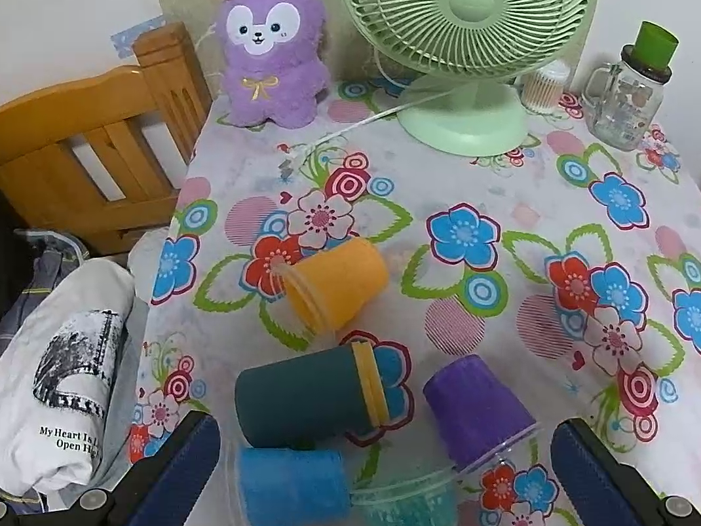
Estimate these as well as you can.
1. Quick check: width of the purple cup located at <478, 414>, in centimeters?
Best guess: 6.0 cm.
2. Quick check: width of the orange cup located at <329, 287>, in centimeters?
Best guess: 6.1 cm.
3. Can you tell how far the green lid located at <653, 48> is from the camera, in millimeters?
The depth is 338 mm.
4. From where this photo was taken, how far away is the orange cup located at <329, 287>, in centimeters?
31.2 cm or so.
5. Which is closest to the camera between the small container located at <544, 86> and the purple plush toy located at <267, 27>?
The purple plush toy is closer.
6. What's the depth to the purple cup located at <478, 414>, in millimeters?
266 mm from the camera.
